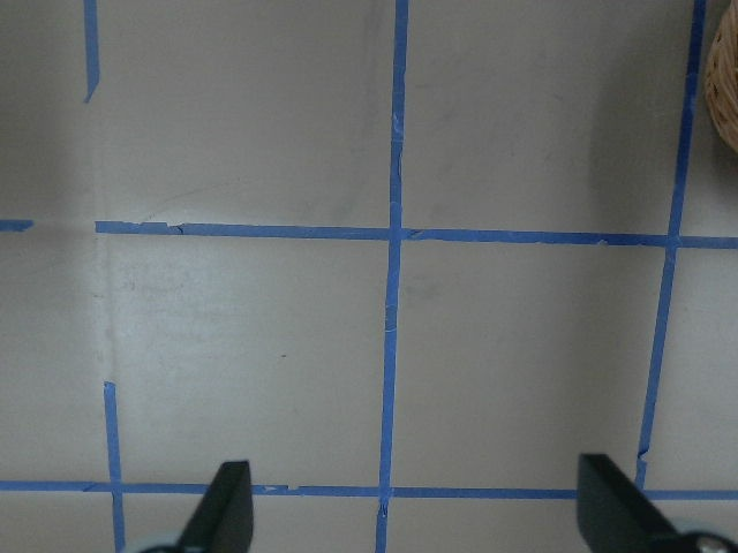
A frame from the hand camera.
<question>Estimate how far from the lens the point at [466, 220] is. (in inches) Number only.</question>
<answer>17.5</answer>
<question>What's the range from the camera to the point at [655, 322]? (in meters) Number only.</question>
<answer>0.465</answer>
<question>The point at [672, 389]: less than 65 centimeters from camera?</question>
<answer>Yes</answer>
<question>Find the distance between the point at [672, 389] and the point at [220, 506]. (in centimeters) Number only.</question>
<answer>47.1</answer>
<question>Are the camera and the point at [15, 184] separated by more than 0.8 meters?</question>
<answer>No</answer>
